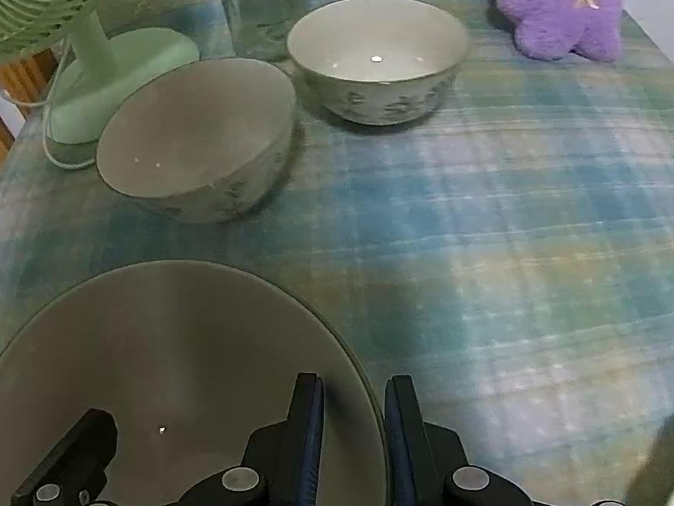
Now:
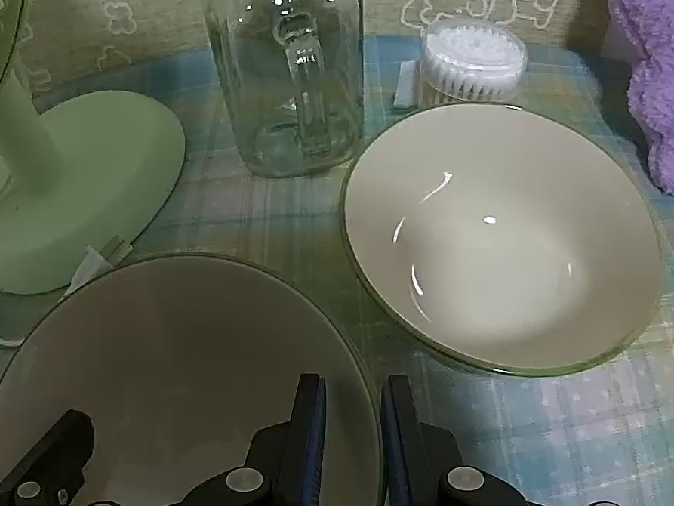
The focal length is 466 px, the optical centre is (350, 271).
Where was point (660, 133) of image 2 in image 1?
[519, 17]
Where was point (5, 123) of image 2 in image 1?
[84, 37]
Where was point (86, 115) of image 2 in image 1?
[131, 42]
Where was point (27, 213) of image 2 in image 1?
[94, 94]
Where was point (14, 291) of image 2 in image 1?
[83, 141]
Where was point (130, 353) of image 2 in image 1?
[174, 111]
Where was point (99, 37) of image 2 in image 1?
out of view
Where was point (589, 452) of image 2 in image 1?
[453, 179]
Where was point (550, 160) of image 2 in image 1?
[411, 20]
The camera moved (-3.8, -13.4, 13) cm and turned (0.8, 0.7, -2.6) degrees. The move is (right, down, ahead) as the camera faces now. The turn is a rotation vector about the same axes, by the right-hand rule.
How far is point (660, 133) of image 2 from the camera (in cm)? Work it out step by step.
Match in image 1: (519, 17)
Lens distortion: too large to triangulate
Estimated depth ~ 24.4 cm
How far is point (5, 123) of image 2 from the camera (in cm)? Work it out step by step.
Match in image 1: (84, 37)
Lens distortion: too large to triangulate
Estimated depth ~ 20.0 cm
